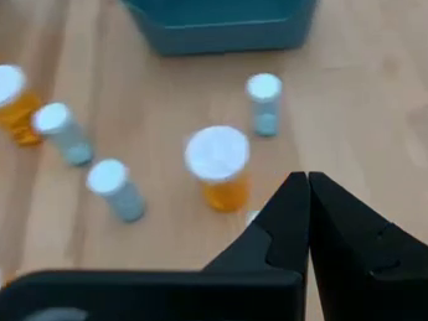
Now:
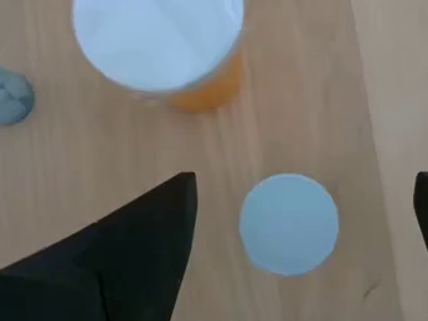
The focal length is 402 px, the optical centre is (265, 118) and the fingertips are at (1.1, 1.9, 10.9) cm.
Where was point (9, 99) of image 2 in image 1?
[136, 207]
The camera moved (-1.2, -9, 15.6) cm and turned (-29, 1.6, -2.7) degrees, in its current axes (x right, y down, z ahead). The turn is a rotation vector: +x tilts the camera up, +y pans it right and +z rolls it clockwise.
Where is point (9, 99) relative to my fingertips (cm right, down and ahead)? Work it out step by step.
Same point in image 1: (136, 207)
Lens distortion: small
Without the rotation = (136, 207) rotated by (29, -1.6, 2.7) degrees = (121, -8)
Disparity in x = 121 - 9 = 112 px
Pixels from centre = 121 - 265 = -144 px
Depth = (focal length · move right - pixels from centre · move ahead) / disparity = (402 · (-1.2) - (-144) · 15.6) / 112 = (-482.4 - (-2246.4)) / 112 = 1764 / 112 = 15.8 cm
Right of the camera = (x - centre x) · depth / focal length = (9 - 265) · 15.8 / 402 = -10.1 cm
Down from the camera = (y - centre y) · depth / focal length = (99 - 118) · 15.8 / 402 = -0.7 cm
Offset = (right, down, depth) - fingertips = (-10.1, -0.7, 15.8) - (1.1, 1.9, 10.9) = (-11.2, -2.6, 4.9) cm
Between the fingers? no
